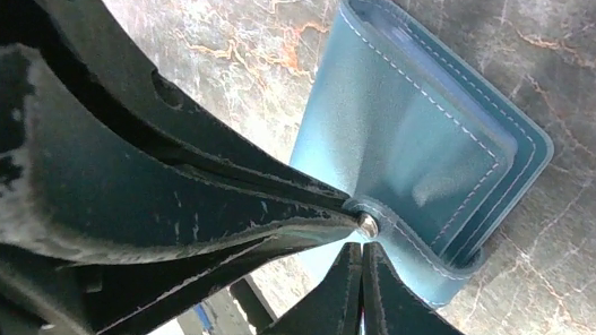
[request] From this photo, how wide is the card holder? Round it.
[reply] approximately 7 cm
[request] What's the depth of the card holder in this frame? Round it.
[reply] approximately 13 cm
